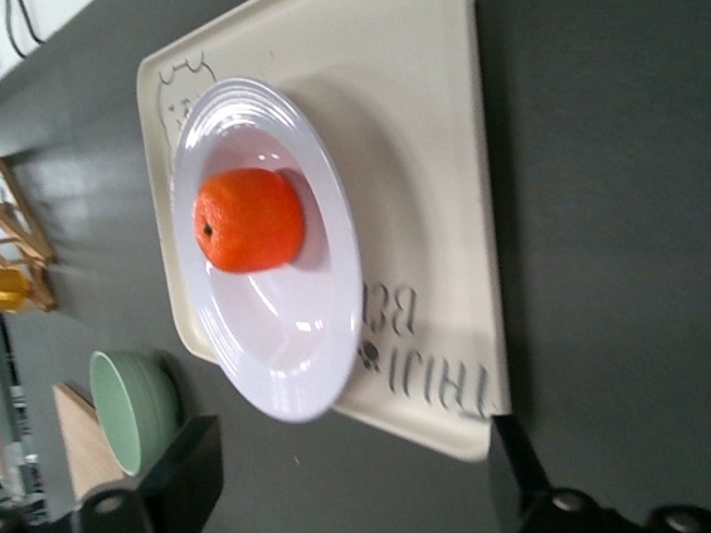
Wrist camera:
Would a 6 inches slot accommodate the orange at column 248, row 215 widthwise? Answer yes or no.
yes
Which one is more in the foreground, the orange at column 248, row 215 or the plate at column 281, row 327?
the orange
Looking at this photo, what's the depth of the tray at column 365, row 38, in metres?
approx. 0.309 metres
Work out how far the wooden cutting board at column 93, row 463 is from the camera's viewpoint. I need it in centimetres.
approx. 88.6 centimetres
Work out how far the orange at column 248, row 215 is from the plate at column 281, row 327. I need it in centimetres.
approx. 9.9 centimetres
